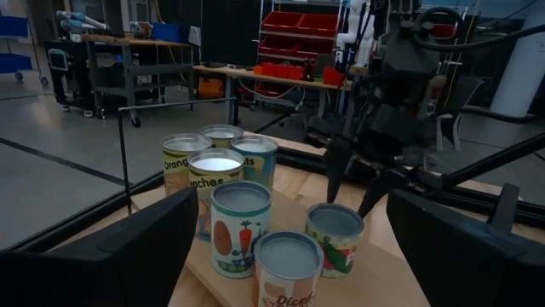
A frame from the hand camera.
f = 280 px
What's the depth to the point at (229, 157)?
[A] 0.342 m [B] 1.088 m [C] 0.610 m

[A]

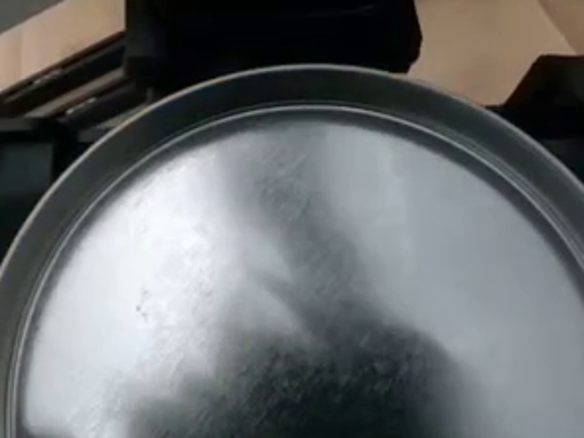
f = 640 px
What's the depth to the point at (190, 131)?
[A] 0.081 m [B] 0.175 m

[A]

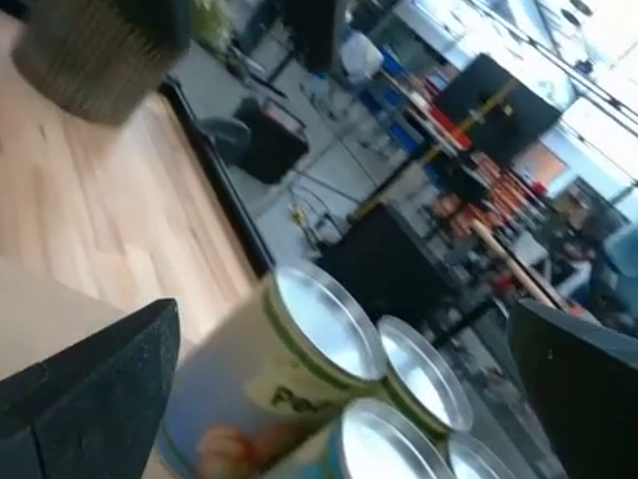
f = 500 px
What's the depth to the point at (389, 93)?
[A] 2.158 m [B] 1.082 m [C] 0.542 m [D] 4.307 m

[D]

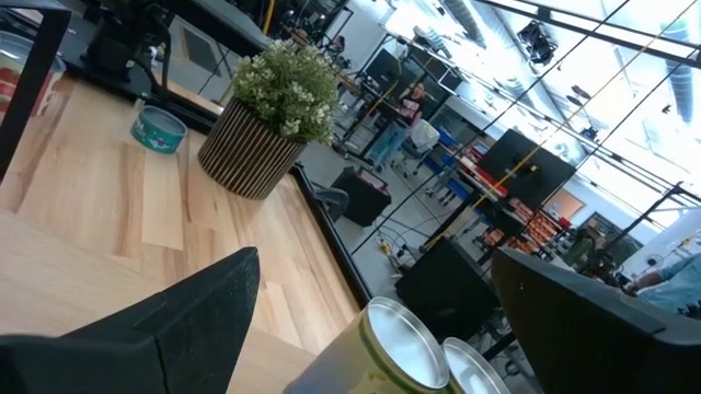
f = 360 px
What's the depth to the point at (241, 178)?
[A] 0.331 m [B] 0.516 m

[B]

